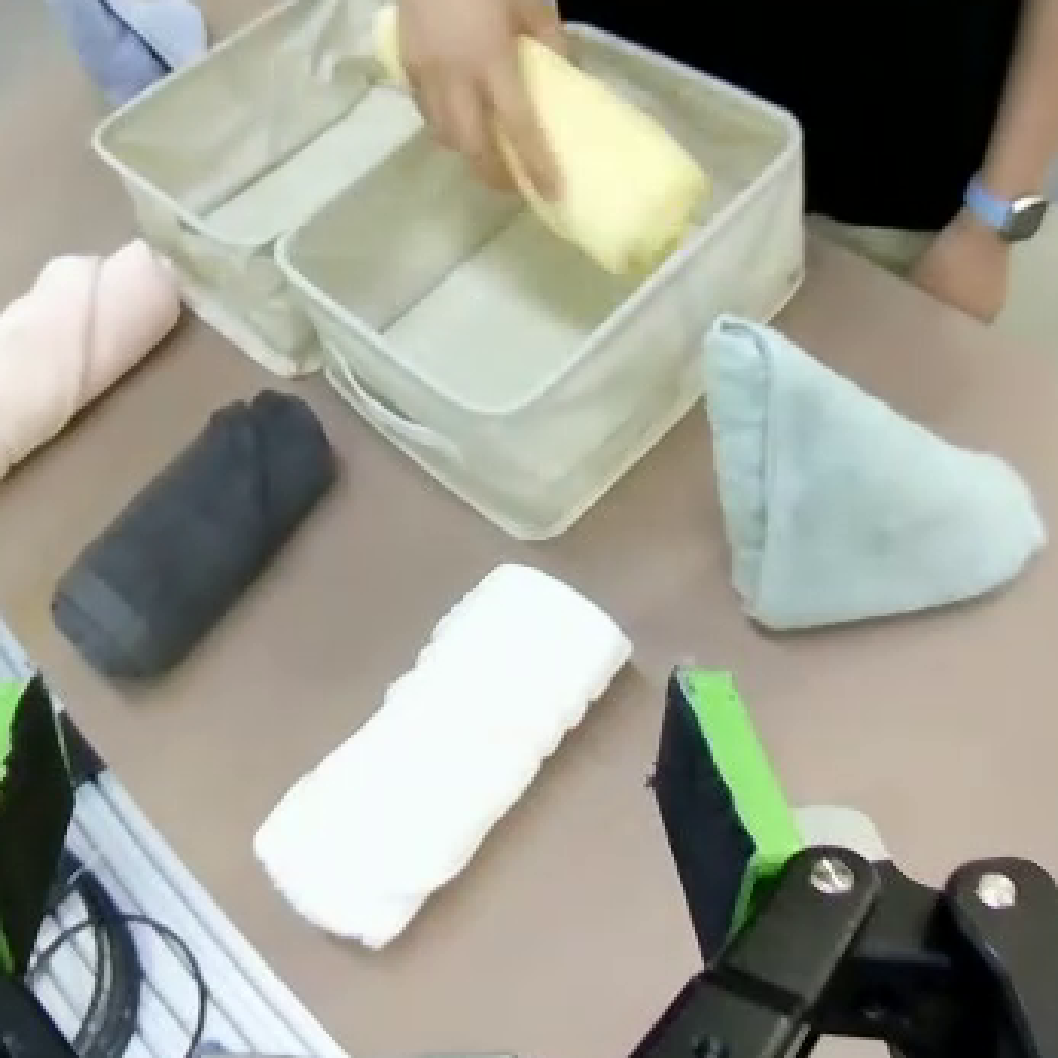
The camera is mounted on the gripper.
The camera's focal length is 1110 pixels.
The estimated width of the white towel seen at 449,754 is 8.7 cm.
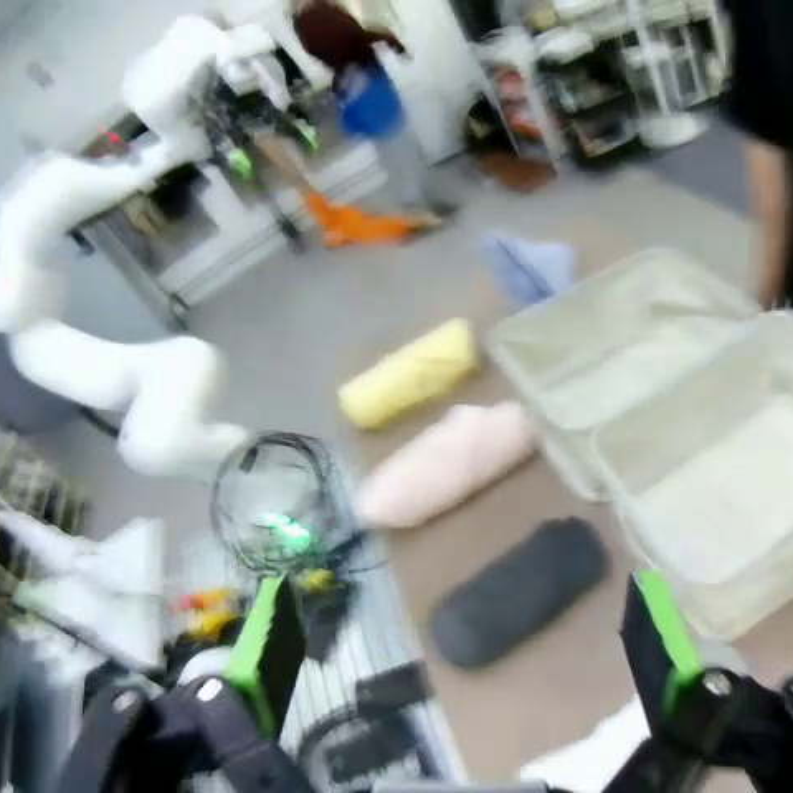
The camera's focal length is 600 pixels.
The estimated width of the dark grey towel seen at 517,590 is 9.0 cm.
